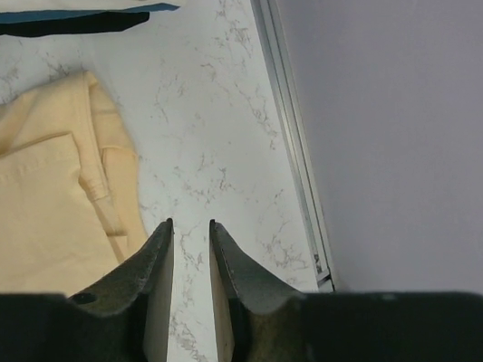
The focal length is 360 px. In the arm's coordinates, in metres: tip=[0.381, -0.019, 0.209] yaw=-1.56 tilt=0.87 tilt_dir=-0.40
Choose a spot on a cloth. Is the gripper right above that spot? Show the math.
Cloth: pixel (22, 195)
Spot straight below the gripper: (101, 188)
Gap right in the image ≈ -0.065 m
Gap up in the image ≈ -0.004 m
Image right, in the arm's axes = (cos(yaw), sin(yaw)) = (cos(-1.56), sin(-1.56)) = (0.011, -1.000)
Image up, in the arm's axes = (-sin(yaw), cos(yaw)) = (1.000, 0.011)
Move = gap right * image right + gap up * image up = -0.065 * (0.011, -1.000) + (-0.004) * (1.000, 0.011) = (-0.005, 0.065) m
New position = tip + move = (0.381, -0.019) + (-0.005, 0.065) = (0.376, 0.046) m
Length of the move = sqrt((-0.005)^2 + 0.065^2) = 0.065 m
Lined up (within 0.02 m)? 0.065 >= 0.02, so no
